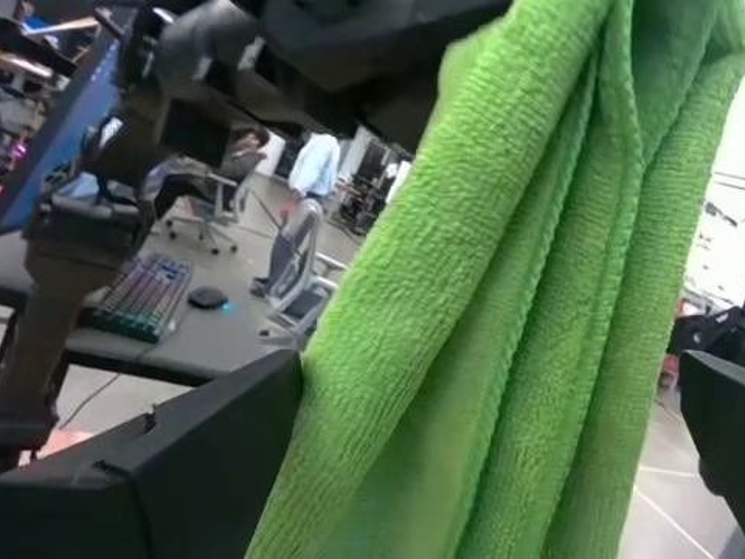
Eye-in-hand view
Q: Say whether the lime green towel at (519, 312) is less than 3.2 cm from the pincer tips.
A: Yes
